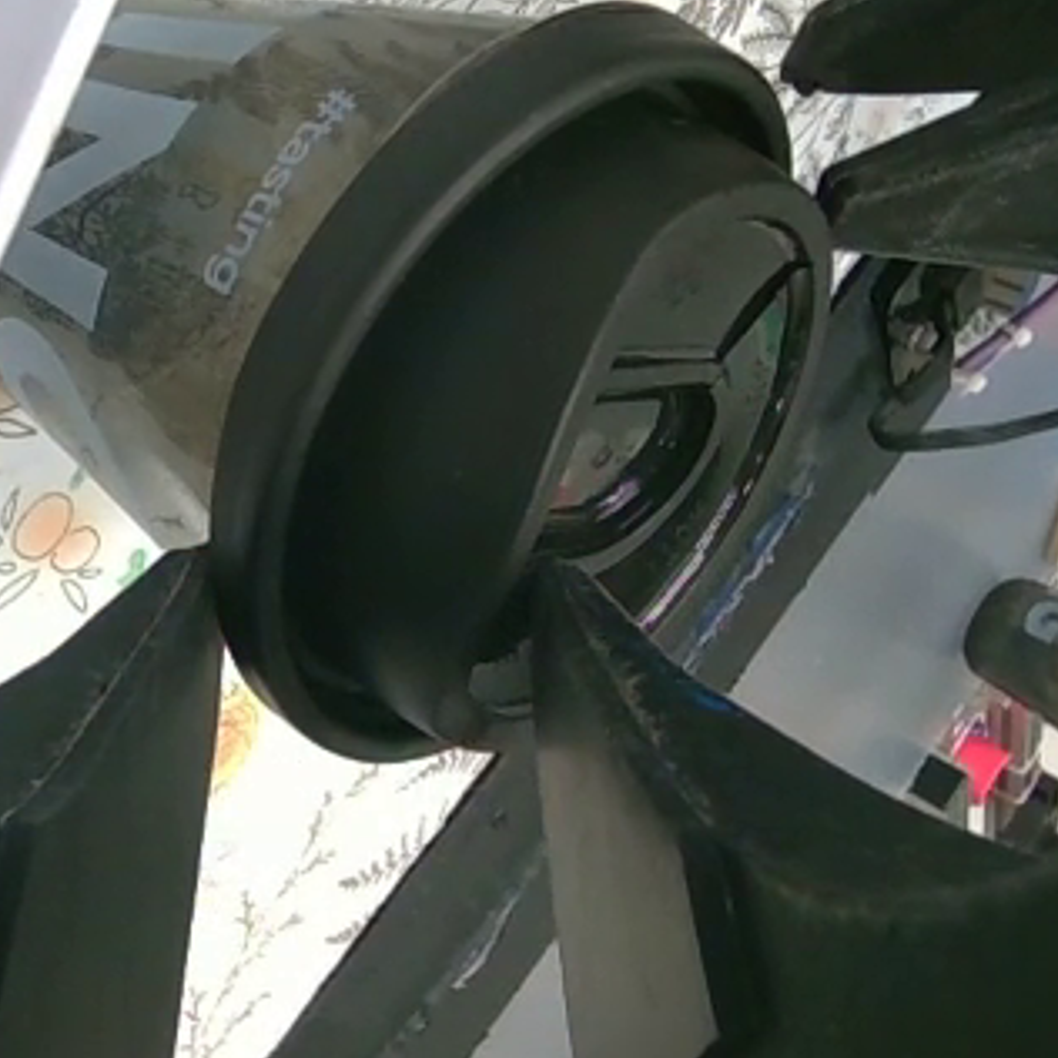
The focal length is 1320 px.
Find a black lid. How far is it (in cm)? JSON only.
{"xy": [544, 339], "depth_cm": 11.6}
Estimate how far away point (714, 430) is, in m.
0.153
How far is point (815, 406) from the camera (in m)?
0.460
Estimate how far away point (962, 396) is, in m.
0.569
